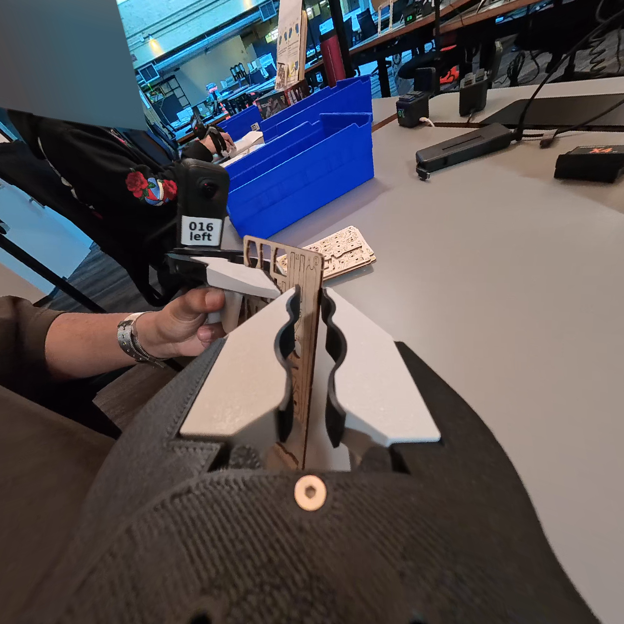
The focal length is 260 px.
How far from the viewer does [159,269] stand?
3.497 ft

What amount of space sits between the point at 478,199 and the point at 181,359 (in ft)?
4.457

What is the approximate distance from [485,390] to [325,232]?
0.325 meters

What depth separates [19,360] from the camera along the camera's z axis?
0.299m

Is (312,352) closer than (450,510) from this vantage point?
No

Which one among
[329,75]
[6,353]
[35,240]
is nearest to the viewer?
[6,353]

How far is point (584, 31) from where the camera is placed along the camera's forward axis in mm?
1237

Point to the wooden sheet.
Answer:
(305, 324)

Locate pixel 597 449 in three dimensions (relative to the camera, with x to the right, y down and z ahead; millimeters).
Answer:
(166, 80, 152)

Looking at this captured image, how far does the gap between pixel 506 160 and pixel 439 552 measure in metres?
0.507

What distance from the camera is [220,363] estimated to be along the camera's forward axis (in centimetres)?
8.4

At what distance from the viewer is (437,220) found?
1.142ft

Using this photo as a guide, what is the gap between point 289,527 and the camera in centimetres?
4.5

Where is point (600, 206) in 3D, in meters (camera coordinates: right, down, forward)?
(0.294, -0.108, 0.267)

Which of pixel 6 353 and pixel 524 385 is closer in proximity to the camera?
pixel 524 385

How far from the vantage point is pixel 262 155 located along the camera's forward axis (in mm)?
585

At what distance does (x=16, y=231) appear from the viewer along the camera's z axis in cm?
321.5

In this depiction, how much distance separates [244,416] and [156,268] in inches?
46.80
